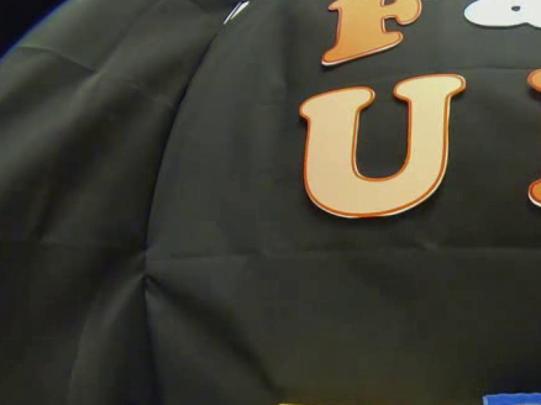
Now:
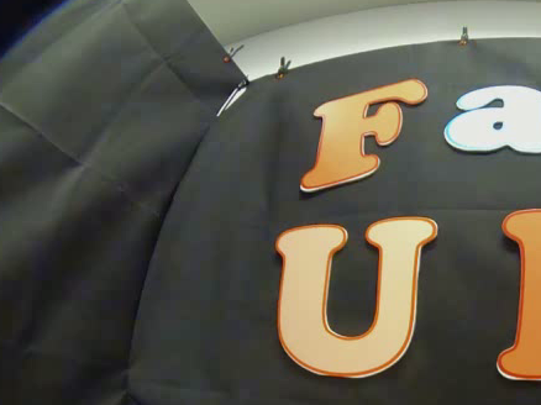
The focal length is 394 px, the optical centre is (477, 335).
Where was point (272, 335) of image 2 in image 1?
[297, 191]
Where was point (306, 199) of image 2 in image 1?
[328, 72]
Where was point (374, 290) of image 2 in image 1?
[405, 136]
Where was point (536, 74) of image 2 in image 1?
out of view
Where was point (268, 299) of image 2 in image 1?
[291, 160]
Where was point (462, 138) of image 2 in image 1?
[482, 17]
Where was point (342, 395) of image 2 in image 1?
[373, 237]
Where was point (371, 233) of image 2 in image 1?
[399, 90]
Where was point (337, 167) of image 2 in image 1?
[359, 43]
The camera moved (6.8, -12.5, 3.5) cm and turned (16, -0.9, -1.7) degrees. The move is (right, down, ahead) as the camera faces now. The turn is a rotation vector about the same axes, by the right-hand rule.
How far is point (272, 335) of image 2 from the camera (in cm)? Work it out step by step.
Same point in image 1: (297, 191)
Lens distortion: too large to triangulate
Estimated depth ~ 66.6 cm
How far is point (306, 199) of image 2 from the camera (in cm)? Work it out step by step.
Same point in image 1: (328, 72)
Lens distortion: too large to triangulate
Estimated depth ~ 71.4 cm
